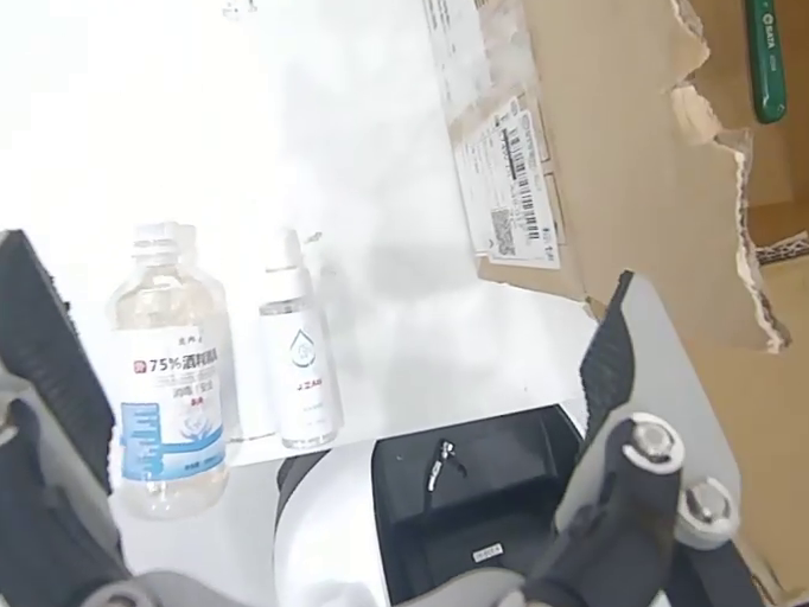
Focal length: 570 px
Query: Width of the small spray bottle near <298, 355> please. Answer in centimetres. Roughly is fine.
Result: 4 centimetres or so.
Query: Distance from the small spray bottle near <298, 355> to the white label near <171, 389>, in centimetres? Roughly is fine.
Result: Estimated: 8 centimetres.
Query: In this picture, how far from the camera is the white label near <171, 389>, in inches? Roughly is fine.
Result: The depth is 13 inches.
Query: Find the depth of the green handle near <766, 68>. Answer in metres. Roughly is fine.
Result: 0.39 metres, roughly.
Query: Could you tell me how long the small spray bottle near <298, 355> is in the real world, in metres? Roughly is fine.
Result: I make the small spray bottle near <298, 355> about 0.15 metres.
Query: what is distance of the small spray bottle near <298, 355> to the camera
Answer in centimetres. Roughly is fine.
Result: I'd estimate 36 centimetres.
